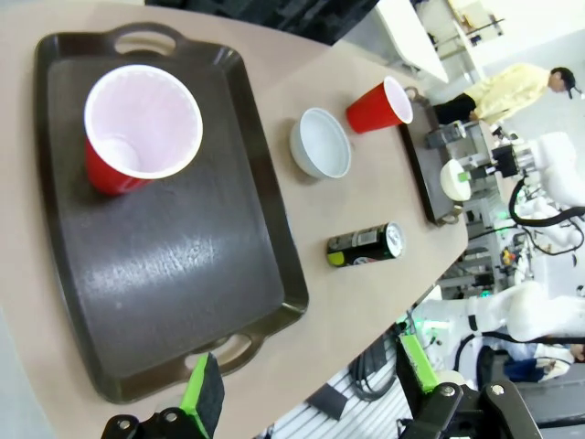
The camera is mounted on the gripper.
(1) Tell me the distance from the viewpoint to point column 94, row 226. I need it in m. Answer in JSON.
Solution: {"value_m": 0.303}
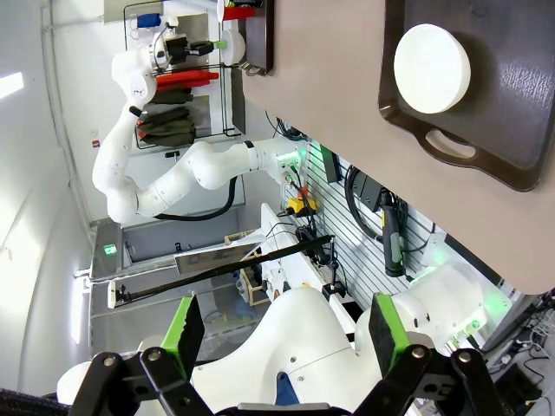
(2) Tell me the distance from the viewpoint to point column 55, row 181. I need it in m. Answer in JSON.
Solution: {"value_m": 3.111}
